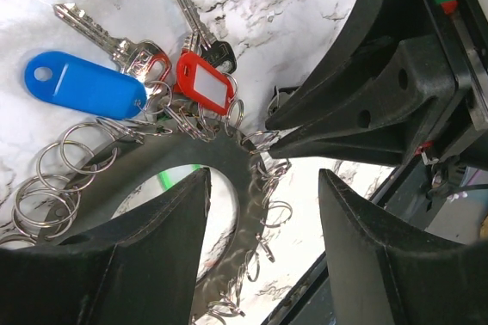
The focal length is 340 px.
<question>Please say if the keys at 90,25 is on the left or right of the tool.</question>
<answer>left</answer>
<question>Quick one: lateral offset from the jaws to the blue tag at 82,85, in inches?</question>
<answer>left by 3.0 in</answer>
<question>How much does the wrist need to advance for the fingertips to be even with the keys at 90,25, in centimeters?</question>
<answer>about 4.6 cm</answer>
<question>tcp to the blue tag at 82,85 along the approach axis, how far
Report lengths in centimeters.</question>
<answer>about 2.5 cm</answer>
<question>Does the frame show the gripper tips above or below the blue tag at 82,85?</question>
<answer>below</answer>
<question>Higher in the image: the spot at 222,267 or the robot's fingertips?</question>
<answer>the robot's fingertips</answer>
